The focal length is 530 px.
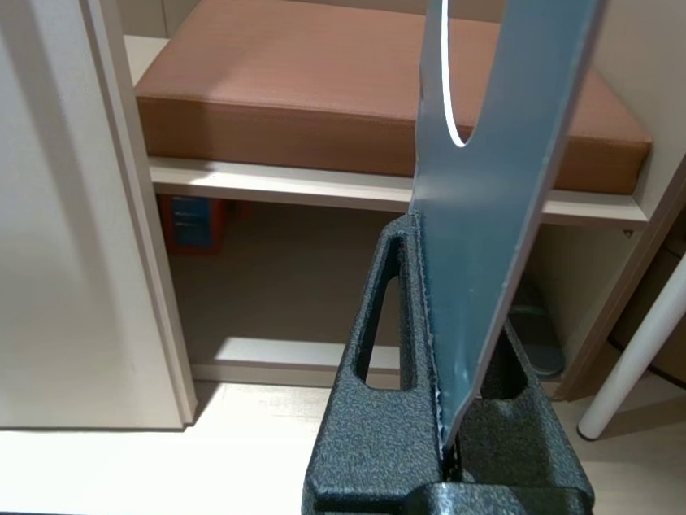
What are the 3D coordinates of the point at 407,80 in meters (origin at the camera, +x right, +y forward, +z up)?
(0.094, 0.753, 0.254)

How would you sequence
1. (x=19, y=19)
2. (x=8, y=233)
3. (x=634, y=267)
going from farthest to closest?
(x=634, y=267) > (x=8, y=233) > (x=19, y=19)

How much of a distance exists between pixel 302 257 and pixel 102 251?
1.740ft

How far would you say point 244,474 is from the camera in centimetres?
84.2

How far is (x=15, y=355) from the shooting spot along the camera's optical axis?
0.756 metres

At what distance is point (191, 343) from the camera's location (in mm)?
953

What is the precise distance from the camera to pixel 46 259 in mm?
648

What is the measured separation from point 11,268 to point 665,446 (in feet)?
3.512

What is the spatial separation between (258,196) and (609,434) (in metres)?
0.749

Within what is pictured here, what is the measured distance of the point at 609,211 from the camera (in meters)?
0.705

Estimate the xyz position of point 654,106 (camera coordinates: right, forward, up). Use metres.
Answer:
(0.429, 0.696, 0.207)

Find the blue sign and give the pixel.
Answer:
[491,170]

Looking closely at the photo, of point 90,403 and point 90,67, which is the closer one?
point 90,67

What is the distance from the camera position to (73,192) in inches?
23.16

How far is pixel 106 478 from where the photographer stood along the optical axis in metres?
0.821

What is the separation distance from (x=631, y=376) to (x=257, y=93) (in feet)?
2.261

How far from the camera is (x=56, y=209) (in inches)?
23.69

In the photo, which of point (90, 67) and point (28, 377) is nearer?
point (90, 67)
